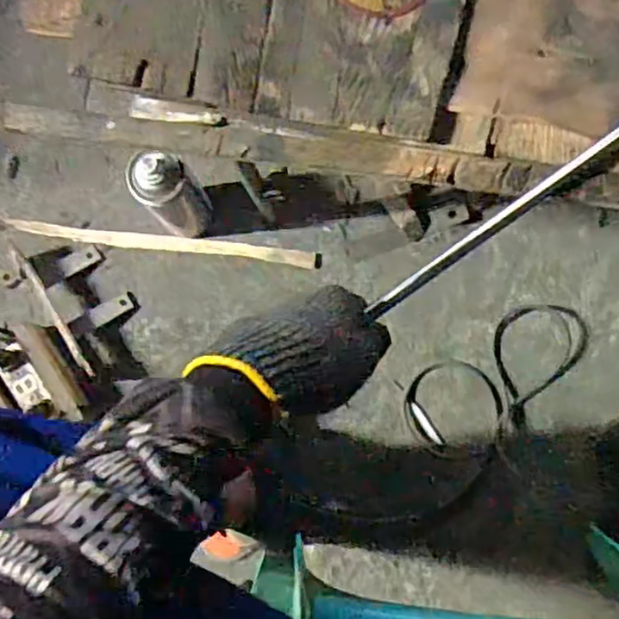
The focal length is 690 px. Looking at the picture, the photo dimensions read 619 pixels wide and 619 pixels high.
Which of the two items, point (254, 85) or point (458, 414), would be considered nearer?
point (254, 85)

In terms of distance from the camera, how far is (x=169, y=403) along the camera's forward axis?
1.145 feet

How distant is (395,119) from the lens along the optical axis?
0.46 m

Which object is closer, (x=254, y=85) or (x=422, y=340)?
(x=254, y=85)

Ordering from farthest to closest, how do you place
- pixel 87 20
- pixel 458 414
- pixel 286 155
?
pixel 458 414, pixel 286 155, pixel 87 20

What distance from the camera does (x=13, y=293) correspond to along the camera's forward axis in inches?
34.27

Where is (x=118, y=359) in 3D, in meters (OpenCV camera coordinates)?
(-0.235, 0.062, 0.840)

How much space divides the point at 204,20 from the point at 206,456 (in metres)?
0.28

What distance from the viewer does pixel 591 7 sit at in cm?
45.9

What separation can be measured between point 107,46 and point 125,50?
12mm

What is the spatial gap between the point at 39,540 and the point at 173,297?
0.56 meters

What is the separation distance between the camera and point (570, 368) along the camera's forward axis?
0.82 m

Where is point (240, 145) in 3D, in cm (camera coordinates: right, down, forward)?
(-4.7, -11.1, 47.3)

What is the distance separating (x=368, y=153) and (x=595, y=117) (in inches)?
5.76

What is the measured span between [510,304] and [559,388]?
0.11m

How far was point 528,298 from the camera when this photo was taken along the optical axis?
0.83 m

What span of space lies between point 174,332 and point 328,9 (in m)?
0.49

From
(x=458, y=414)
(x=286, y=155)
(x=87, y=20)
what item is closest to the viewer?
(x=87, y=20)

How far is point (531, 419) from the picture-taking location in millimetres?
815

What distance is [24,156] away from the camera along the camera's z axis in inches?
33.59

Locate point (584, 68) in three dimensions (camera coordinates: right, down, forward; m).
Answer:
(0.176, -0.153, 0.458)

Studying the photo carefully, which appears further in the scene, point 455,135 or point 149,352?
point 149,352

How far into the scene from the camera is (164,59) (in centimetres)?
43.9
